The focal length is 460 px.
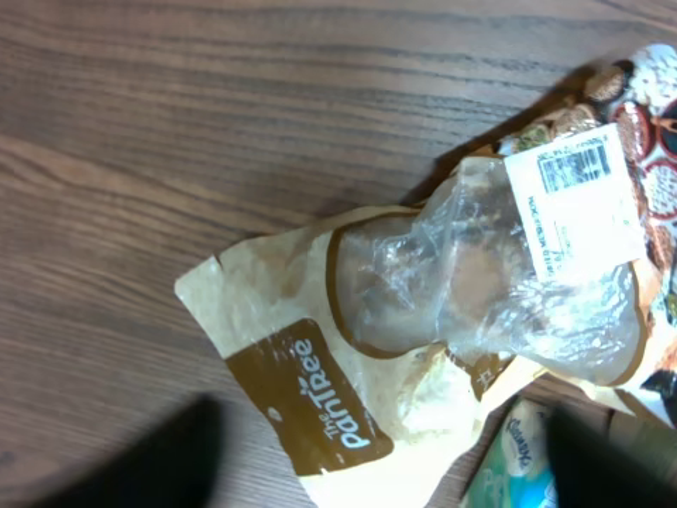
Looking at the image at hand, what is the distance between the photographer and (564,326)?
179 mm

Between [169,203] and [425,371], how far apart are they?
0.137 meters

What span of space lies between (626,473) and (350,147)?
0.546ft

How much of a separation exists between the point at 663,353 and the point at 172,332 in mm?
216

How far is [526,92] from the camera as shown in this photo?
0.192 metres

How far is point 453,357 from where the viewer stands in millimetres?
199

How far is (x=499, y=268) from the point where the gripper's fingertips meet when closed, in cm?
10.3

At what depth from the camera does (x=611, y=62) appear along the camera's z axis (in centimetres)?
18.6

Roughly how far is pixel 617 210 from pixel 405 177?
3.41 inches

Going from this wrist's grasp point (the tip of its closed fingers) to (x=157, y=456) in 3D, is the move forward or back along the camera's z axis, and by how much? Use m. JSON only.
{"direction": "back", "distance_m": 0.027}

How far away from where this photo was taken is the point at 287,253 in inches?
8.12

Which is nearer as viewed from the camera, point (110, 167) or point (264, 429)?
point (110, 167)

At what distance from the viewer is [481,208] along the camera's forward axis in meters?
0.172

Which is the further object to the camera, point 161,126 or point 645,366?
point 161,126

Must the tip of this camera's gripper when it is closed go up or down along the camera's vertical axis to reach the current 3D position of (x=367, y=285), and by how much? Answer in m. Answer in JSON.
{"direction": "up", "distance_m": 0.021}

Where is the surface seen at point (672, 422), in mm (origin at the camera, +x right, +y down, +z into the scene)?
(130, 66, 167)

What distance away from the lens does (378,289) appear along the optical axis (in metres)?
0.186

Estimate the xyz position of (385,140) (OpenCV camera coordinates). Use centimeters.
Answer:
(2.1, -5.0, 20.1)

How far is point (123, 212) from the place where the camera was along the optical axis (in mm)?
218

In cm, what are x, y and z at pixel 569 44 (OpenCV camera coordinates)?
(9.8, -8.9, 18.6)

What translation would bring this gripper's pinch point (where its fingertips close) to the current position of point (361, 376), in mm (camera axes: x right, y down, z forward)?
(3, 16, 93)

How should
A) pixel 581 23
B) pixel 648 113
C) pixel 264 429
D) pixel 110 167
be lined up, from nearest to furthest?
pixel 648 113 < pixel 581 23 < pixel 110 167 < pixel 264 429

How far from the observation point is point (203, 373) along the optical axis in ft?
0.771

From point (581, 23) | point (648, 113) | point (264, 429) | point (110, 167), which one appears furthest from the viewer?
point (264, 429)

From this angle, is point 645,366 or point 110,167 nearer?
point 645,366

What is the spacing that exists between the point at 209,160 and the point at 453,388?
0.149 meters
